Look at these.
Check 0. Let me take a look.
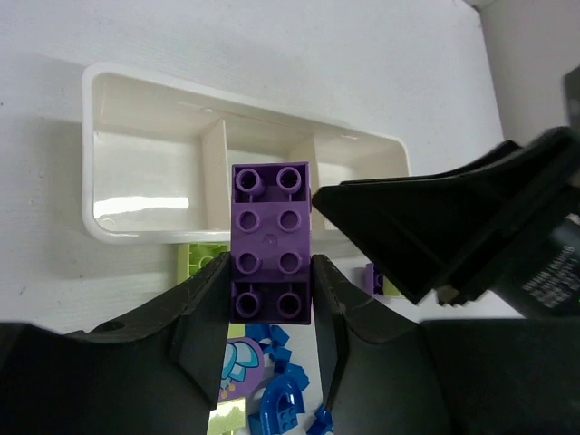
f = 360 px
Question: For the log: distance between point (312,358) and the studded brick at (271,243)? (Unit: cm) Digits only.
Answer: 20.9

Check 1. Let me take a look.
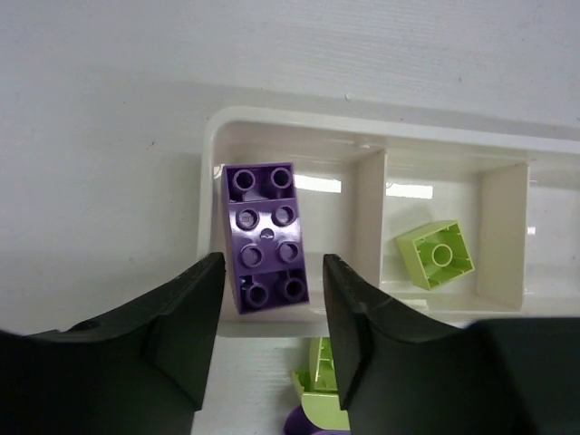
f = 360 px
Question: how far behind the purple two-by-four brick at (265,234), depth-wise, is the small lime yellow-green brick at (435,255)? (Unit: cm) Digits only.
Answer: 7.5

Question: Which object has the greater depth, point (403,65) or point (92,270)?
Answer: point (403,65)

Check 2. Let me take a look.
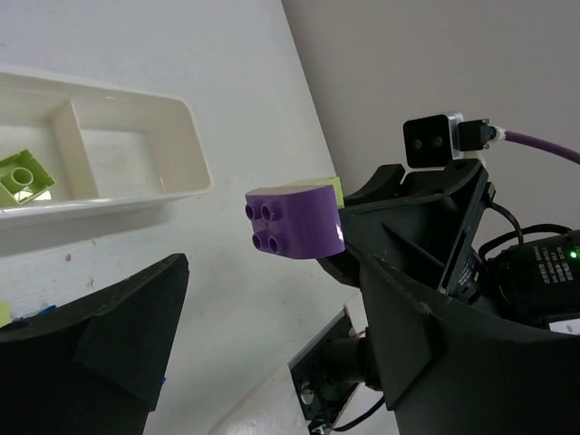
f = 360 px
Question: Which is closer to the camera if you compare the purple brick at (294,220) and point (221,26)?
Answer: purple brick at (294,220)

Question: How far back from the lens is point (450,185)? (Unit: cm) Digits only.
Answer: 21.8

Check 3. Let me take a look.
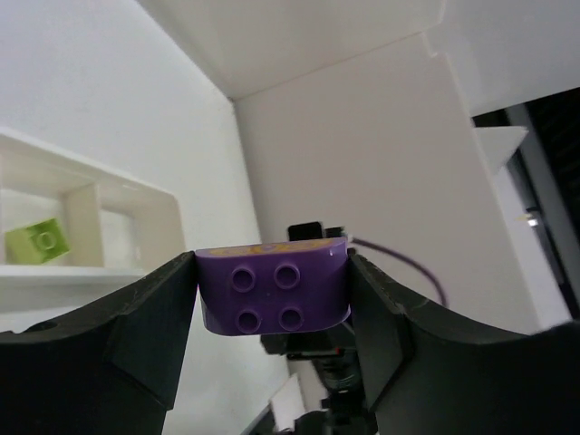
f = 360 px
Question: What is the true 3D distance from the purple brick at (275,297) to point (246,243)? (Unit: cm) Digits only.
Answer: 63.4

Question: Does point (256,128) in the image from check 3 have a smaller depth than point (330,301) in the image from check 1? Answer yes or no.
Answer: no

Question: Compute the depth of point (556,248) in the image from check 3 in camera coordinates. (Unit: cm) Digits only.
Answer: 348.8

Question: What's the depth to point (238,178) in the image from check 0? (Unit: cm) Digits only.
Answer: 14.1

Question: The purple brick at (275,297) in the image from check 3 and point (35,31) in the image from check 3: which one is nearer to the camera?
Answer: purple brick at (275,297) in the image from check 3

